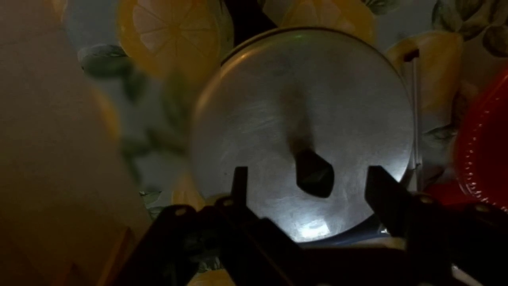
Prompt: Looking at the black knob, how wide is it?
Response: around 22 millimeters

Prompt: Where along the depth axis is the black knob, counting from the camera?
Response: around 163 millimeters

